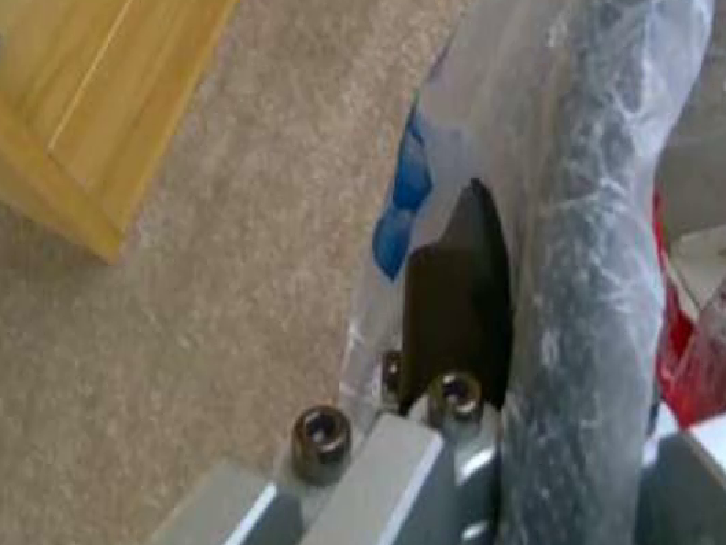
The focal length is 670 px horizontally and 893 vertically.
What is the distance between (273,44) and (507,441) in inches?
17.94

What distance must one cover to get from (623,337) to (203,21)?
46.6 centimetres

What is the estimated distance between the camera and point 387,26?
502 millimetres

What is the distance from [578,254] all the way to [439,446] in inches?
1.05

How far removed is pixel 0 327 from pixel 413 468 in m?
0.468

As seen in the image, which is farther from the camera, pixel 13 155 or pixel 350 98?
pixel 350 98

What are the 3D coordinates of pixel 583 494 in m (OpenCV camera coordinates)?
(0.029, 0.022, 0.085)

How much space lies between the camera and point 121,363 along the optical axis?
1.518 ft

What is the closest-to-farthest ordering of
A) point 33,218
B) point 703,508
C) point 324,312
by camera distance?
point 703,508
point 324,312
point 33,218

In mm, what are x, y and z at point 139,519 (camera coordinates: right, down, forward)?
(-134, 112, 428)

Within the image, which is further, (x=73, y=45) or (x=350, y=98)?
(x=350, y=98)

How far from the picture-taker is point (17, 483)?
0.447m

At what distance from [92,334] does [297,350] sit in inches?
5.52

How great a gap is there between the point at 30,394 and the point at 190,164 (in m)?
0.154

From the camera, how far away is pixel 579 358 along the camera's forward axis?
0.282ft

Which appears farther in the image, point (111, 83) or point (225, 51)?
point (225, 51)

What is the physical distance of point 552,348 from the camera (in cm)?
8.8

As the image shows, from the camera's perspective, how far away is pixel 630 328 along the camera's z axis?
0.278ft

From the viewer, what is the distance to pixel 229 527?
0.082 m

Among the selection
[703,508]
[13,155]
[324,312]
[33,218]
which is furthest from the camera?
[33,218]

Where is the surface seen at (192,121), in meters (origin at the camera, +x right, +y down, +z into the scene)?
(-0.123, -0.084, 0.508)

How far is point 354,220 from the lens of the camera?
464 mm

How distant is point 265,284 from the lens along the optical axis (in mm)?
463
